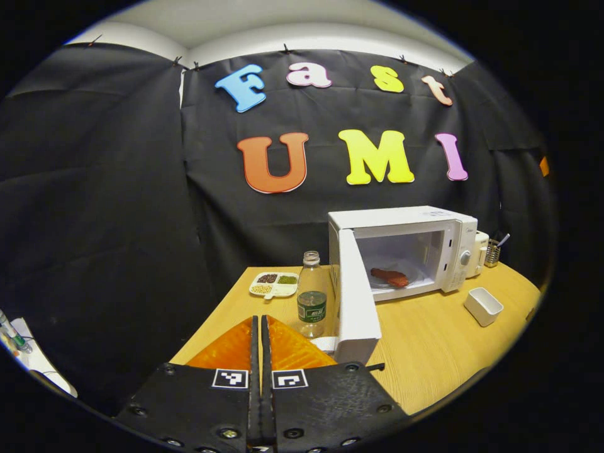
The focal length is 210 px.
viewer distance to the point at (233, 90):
71.4 centimeters
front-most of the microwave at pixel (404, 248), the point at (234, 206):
The microwave at pixel (404, 248)
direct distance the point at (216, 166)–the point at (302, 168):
36.1 centimeters
